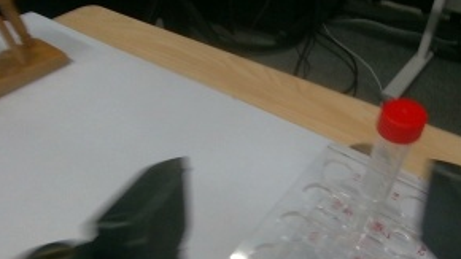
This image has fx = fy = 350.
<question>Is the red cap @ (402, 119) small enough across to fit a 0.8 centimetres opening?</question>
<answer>No.</answer>
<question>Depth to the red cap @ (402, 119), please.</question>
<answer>15.3 centimetres.</answer>
